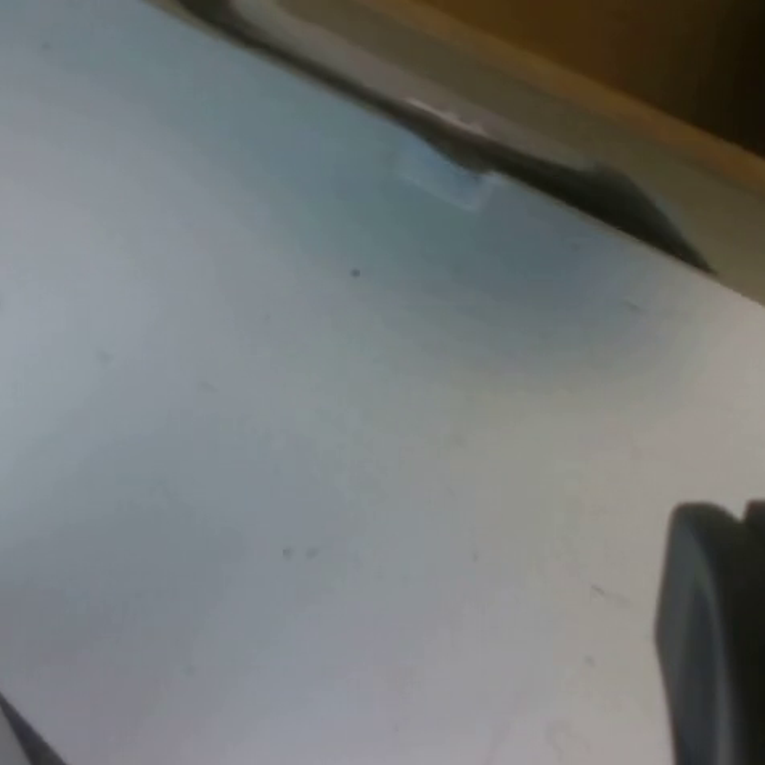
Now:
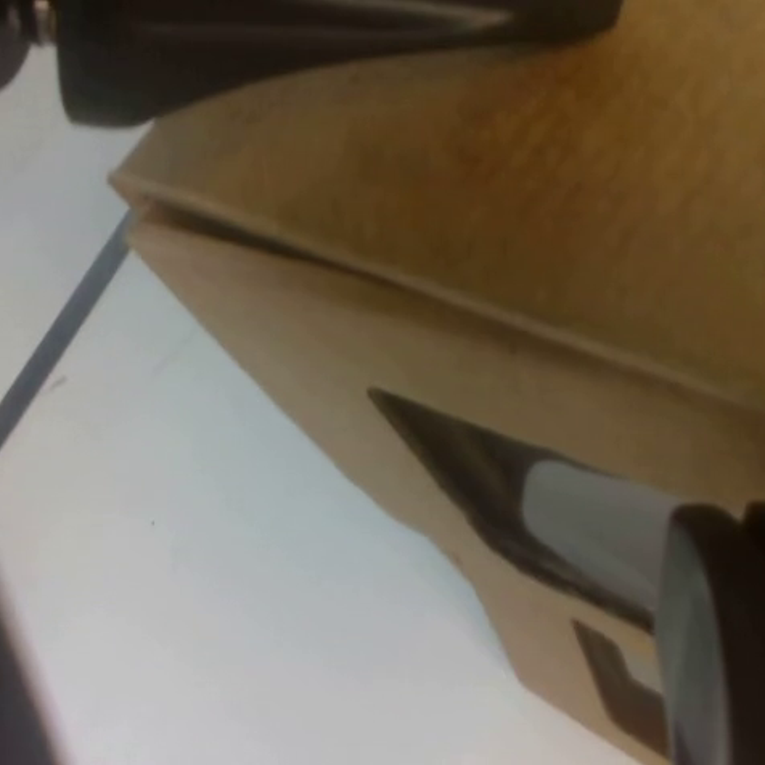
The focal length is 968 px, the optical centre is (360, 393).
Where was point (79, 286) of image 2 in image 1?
out of view
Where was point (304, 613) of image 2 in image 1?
out of view
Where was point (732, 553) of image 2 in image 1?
on the gripper
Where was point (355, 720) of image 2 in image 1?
out of view
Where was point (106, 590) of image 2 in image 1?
out of view
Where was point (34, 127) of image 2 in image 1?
out of view
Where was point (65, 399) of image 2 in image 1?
out of view
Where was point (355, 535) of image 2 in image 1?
out of view
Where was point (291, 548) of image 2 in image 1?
out of view
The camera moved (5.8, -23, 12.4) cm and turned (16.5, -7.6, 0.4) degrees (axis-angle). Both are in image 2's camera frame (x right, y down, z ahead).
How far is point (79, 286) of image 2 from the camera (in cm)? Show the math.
Same point in image 1: out of view, so can't triangulate
Depth ~ 71.1 cm
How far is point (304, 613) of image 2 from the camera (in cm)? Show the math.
Same point in image 1: out of view, so can't triangulate
Depth ~ 47.6 cm
